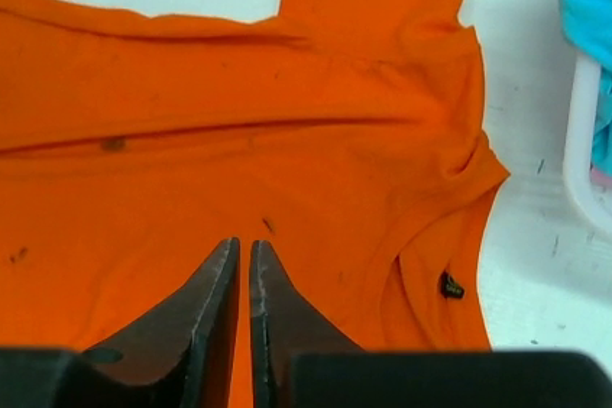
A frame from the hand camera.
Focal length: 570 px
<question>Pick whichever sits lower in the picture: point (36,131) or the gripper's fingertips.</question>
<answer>the gripper's fingertips</answer>
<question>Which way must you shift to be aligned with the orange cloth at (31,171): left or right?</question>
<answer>left</answer>
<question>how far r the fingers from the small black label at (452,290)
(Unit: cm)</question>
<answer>27.7 cm</answer>
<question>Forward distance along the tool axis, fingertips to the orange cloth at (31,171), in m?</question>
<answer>0.222 m</answer>
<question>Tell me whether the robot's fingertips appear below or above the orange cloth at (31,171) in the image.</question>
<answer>below</answer>
